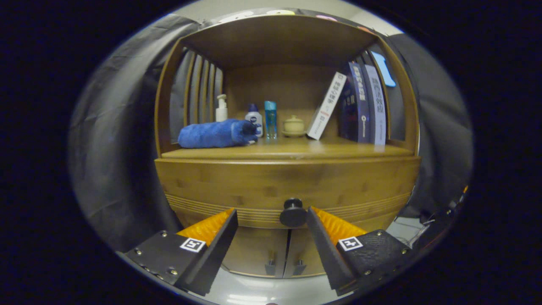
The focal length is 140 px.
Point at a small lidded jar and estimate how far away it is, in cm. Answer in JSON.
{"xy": [294, 126], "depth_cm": 42.1}
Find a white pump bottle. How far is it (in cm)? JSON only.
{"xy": [221, 108], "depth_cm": 41.8}
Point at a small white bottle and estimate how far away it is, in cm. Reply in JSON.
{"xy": [253, 117], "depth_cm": 44.8}
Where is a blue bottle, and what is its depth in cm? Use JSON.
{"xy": [270, 118], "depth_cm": 43.9}
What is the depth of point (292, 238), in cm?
22.1
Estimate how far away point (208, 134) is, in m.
0.25
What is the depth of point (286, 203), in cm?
18.9
